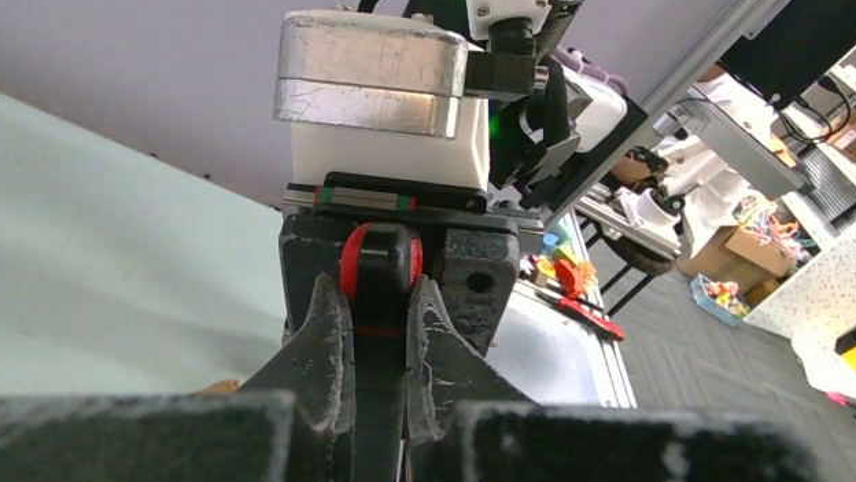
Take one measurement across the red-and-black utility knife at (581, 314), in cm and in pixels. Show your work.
Actual size ≈ 17.7 cm
Edge pixels: (540, 291), (622, 338)
Size in the image = √((622 - 540)² + (338 - 291)²) = 95 px
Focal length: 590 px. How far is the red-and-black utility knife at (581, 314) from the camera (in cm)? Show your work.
Depth = focal length · actual size / size in the image = 590 · 17.7 / 95 = 109.9 cm
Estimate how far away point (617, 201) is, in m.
1.49
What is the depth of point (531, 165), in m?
0.29
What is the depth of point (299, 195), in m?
0.19
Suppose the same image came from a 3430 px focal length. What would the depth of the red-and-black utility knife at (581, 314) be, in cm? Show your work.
Depth = focal length · actual size / size in the image = 3430 · 17.7 / 95 = 639.1 cm
